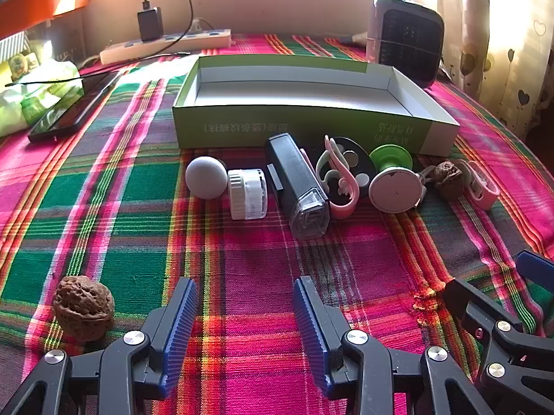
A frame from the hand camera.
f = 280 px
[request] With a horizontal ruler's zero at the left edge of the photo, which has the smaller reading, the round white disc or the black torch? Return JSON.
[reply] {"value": "the black torch"}
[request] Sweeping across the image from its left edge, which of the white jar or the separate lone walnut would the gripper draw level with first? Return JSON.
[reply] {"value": "the separate lone walnut"}
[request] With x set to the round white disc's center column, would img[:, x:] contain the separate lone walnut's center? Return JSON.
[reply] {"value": "no"}
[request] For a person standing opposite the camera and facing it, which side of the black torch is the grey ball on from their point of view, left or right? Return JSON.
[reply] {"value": "right"}
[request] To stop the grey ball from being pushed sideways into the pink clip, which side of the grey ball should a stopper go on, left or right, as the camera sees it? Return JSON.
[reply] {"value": "right"}
